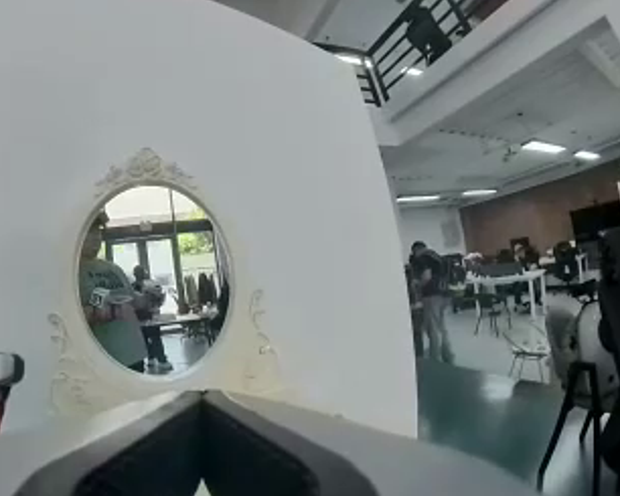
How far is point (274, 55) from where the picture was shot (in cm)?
106.4

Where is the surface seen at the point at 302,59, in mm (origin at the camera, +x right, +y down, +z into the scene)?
(9, -744, 1130)

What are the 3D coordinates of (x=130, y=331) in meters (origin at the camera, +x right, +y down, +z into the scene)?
(-0.475, 0.237, 0.721)

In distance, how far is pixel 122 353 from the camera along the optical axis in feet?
2.297

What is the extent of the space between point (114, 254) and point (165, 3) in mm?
968

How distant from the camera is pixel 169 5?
2.873 ft

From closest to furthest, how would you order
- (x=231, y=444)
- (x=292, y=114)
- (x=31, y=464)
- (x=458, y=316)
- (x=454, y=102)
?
(x=31, y=464) → (x=231, y=444) → (x=292, y=114) → (x=454, y=102) → (x=458, y=316)

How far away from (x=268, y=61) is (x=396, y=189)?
15.846 ft

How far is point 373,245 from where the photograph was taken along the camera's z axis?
1147 mm

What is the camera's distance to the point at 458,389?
297.3 cm

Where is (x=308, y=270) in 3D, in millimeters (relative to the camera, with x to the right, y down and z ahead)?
(-2, 71, 994)

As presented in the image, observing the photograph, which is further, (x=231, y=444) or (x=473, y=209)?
(x=473, y=209)

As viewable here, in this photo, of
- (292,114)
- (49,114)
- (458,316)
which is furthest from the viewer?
(458,316)

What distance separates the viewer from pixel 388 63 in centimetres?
365.1

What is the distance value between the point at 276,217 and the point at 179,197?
30.8 cm

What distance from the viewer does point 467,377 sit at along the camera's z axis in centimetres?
303.9

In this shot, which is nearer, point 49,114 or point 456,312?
point 49,114

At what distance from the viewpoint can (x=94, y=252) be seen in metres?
0.688

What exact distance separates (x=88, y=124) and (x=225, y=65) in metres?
0.522

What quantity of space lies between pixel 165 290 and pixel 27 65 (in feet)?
2.796

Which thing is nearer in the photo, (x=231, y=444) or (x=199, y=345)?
(x=231, y=444)

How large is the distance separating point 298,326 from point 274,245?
0.858ft

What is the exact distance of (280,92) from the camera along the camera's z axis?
3.425ft
